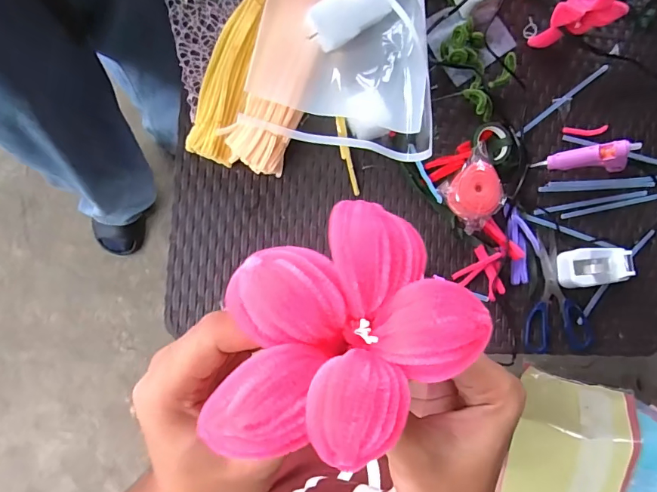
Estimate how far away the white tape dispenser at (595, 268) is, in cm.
62.6
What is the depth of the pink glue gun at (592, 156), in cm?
60.5
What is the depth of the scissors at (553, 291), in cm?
63.9
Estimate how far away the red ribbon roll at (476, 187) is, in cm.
60.5
